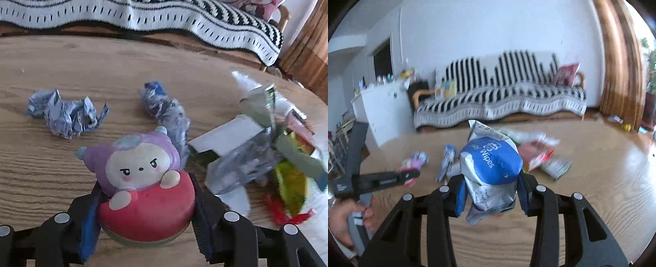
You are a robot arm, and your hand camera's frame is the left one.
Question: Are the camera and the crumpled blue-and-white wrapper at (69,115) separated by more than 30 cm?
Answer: no

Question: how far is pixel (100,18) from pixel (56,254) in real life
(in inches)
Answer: 34.3 in

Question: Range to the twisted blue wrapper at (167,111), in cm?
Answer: 22.2 cm

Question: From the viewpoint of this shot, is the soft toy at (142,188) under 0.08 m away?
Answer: no

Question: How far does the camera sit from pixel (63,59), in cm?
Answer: 28.8 cm

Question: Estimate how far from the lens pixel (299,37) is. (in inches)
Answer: 68.2 in

